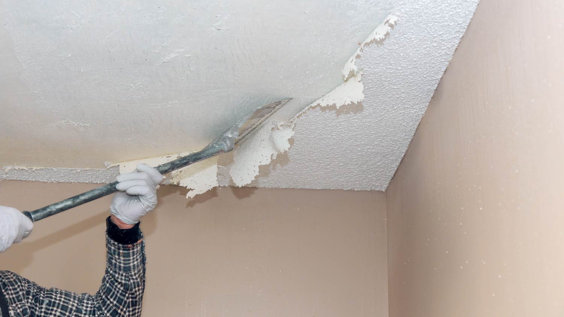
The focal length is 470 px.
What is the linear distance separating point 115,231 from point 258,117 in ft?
2.18

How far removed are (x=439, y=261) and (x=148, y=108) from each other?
106cm

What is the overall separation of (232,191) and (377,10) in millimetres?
1292

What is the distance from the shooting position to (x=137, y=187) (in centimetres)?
154

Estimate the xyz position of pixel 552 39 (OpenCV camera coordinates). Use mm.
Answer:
(450, -198, 773)

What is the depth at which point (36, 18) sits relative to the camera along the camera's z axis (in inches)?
45.5

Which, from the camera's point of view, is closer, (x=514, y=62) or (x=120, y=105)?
(x=514, y=62)

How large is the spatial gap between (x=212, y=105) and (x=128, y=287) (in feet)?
2.40

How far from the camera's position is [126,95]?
1515 millimetres

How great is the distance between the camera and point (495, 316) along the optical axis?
3.07 ft

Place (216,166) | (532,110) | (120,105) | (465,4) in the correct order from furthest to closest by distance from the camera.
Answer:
1. (216,166)
2. (120,105)
3. (465,4)
4. (532,110)

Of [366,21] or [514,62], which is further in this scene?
[366,21]

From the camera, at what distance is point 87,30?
1205 millimetres

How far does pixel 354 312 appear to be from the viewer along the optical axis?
2055mm

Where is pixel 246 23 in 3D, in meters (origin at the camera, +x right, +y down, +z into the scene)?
(-0.09, -0.35, 1.21)

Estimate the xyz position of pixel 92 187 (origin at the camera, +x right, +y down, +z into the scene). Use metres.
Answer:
(-0.89, 0.14, 2.20)

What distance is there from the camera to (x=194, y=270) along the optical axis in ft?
6.91

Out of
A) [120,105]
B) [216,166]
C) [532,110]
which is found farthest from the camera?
[216,166]

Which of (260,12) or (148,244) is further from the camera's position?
(148,244)

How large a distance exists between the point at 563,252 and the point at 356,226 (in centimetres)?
151

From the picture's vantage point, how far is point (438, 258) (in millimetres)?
1359

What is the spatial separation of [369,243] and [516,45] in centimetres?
140

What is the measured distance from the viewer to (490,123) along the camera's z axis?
1009 millimetres
